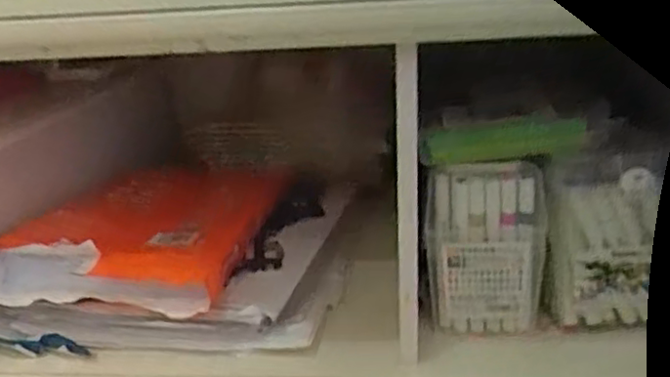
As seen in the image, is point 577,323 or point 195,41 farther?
point 577,323

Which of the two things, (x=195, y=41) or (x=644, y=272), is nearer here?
(x=195, y=41)

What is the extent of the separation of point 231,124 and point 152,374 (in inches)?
20.55

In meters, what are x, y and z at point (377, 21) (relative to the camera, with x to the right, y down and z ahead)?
(0.029, -0.114, 0.460)

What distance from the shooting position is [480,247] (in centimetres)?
59.2

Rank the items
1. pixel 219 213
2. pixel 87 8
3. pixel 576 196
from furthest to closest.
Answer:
pixel 219 213
pixel 576 196
pixel 87 8

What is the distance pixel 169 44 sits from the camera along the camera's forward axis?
488 millimetres

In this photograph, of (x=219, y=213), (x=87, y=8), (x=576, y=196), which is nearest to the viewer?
(x=87, y=8)

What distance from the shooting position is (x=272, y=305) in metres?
0.617

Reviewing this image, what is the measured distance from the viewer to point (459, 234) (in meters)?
0.590

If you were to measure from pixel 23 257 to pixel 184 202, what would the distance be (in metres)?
0.220

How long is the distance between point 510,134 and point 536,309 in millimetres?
161

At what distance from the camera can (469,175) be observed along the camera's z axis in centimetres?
58.9

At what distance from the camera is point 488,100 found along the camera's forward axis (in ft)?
1.935

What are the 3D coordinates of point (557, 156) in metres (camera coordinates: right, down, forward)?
(0.193, -0.028, 0.581)

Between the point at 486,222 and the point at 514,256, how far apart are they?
0.039 m

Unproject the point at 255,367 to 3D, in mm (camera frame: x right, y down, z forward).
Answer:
(-70, 158, 590)

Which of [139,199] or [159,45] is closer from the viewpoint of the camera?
[159,45]

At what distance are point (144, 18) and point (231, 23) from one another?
6.2 centimetres

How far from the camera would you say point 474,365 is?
56.4 centimetres

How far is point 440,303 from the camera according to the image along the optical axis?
2.036 feet

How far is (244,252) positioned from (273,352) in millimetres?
138

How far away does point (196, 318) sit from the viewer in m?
0.608
